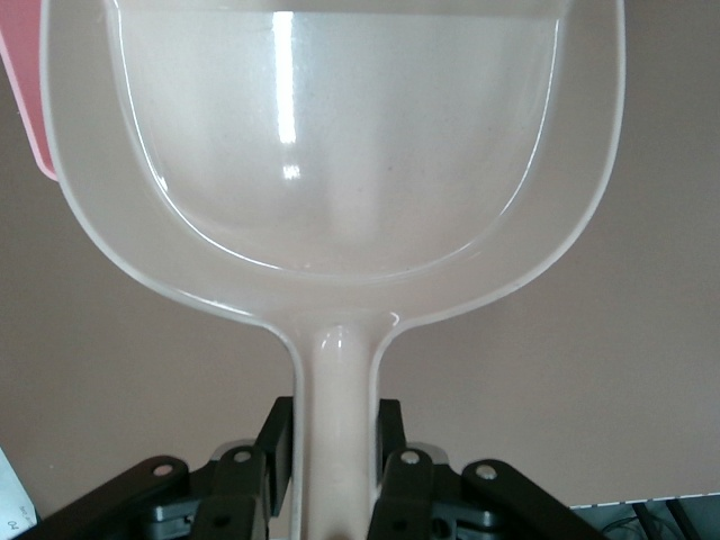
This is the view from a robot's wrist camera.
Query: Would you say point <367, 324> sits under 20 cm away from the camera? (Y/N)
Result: Y
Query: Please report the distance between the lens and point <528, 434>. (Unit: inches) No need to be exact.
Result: 21 in
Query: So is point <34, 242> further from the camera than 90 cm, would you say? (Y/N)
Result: N
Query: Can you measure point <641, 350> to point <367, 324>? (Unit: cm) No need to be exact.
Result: 47 cm
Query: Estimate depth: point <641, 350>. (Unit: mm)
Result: 491 mm
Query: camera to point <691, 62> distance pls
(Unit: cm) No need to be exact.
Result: 37 cm
